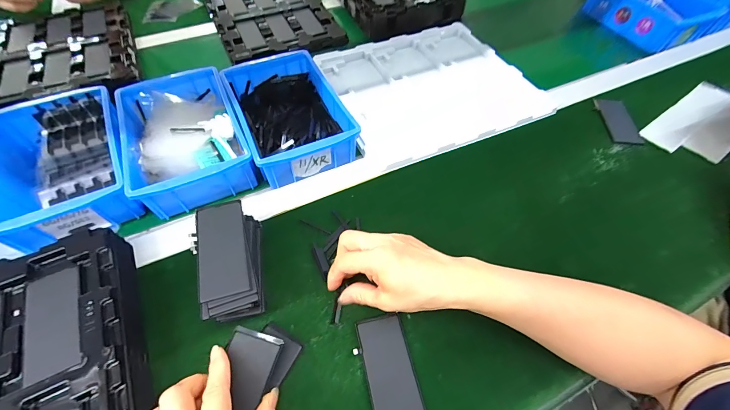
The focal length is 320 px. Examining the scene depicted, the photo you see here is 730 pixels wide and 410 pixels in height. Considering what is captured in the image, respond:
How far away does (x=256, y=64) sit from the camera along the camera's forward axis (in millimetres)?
472

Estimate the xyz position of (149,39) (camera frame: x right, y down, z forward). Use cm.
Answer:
(-41.3, -31.7, 60.8)

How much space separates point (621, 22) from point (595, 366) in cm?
75.8

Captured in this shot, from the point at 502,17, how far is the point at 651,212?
117.1 cm

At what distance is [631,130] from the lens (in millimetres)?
489

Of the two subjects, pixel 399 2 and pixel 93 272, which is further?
pixel 399 2

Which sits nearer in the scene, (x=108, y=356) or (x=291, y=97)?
(x=108, y=356)

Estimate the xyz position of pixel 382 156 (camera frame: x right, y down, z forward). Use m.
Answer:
(0.024, -0.068, 0.445)

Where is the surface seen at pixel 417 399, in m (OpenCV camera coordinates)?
(0.046, 0.173, 0.282)

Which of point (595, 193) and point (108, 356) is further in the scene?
point (595, 193)

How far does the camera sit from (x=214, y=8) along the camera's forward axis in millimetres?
644

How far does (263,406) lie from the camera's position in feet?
0.85

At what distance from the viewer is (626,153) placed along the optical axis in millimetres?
471

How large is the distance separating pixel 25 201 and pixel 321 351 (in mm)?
388

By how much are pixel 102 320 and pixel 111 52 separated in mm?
483

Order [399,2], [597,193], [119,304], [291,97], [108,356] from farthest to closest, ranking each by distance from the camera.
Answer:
1. [399,2]
2. [291,97]
3. [597,193]
4. [119,304]
5. [108,356]

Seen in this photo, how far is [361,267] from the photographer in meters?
0.30

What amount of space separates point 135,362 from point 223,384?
0.09 m

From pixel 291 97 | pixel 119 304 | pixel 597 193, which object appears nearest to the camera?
pixel 119 304

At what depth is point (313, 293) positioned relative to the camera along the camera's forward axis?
33.8 cm

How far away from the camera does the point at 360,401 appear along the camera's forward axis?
28.2 centimetres

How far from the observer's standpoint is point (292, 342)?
1.004 feet

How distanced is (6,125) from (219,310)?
395mm
